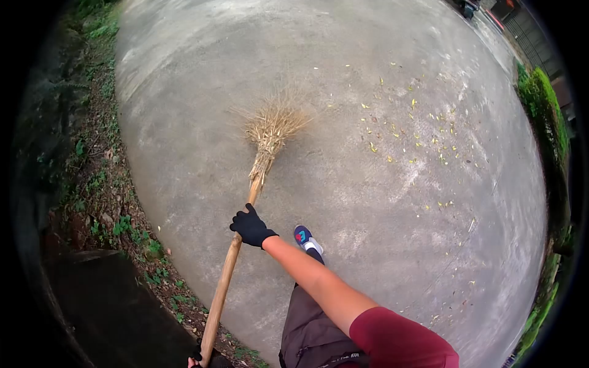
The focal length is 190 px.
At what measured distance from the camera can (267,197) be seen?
1.210 m

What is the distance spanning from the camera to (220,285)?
1.349 feet

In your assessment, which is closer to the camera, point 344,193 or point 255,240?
point 255,240

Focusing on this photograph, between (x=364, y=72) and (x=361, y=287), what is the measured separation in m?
1.653

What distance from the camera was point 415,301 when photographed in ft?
3.585

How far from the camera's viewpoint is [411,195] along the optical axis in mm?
1190

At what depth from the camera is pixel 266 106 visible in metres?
1.201

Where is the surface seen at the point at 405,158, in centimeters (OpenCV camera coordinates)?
(81.5, -16.5, 122.3)

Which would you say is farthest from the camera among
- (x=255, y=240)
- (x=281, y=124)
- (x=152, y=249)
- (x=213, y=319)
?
(x=152, y=249)

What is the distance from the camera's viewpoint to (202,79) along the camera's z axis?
1.333 metres

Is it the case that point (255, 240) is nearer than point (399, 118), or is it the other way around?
point (255, 240)

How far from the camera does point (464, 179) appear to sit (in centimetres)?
120.6

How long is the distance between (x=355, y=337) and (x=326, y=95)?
1.366 meters

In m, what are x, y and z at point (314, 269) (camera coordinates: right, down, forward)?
(0.038, 0.181, 0.356)

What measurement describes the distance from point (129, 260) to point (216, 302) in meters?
1.493

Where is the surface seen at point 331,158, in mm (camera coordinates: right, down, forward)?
(241, -149, 1229)

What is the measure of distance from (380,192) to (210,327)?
47.52 inches

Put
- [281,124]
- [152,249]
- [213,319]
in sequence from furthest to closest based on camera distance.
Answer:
[152,249] → [281,124] → [213,319]

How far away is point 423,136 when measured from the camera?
1231mm

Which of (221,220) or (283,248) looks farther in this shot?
(221,220)

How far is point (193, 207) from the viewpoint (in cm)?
120.4

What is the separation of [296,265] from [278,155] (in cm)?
92.2

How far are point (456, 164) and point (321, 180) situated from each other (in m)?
1.283
